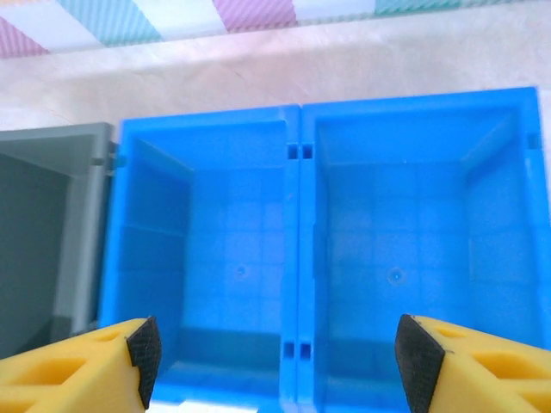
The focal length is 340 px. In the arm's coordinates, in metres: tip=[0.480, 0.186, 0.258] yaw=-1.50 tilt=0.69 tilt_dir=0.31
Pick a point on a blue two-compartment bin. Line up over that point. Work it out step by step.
Blue two-compartment bin: at (301, 298)
Spot straight below the gripper: (315, 302)
Error right in the image ≈ -0.010 m
Error up in the image ≈ 0.003 m
Image right, in the arm's axes = (cos(yaw), sin(yaw)) = (cos(-1.50), sin(-1.50)) = (0.071, -0.997)
Image up, in the arm's axes = (-sin(yaw), cos(yaw)) = (0.997, 0.071)
Move = error right × image right + error up × image up = -0.010 × (0.071, -0.997) + 0.003 × (0.997, 0.071) = (0.002, 0.010) m
Goal = tip + move = (0.480, 0.186) + (0.002, 0.010) = (0.482, 0.196) m
Length of the move = √(0.002² + 0.010²) = 0.010 m
Already lined up (within 0.02 m)? 0.010 < 0.02, so yes
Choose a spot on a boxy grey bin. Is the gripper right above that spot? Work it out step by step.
Boxy grey bin: at (54, 168)
Spot straight below the gripper: (315, 302)
Error right in the image ≈ -0.292 m
Error up in the image ≈ 0.139 m
Image right, in the arm's axes = (cos(yaw), sin(yaw)) = (cos(-1.50), sin(-1.50)) = (0.071, -0.997)
Image up, in the arm's axes = (-sin(yaw), cos(yaw)) = (0.997, 0.071)
Move = error right × image right + error up × image up = -0.292 × (0.071, -0.997) + 0.139 × (0.997, 0.071) = (0.118, 0.301) m
Goal = tip + move = (0.480, 0.186) + (0.118, 0.301) = (0.598, 0.487) m
Length of the move = √(0.118² + 0.301²) = 0.323 m
Lined up (within 0.02 m)? 0.323 ≥ 0.02, so no
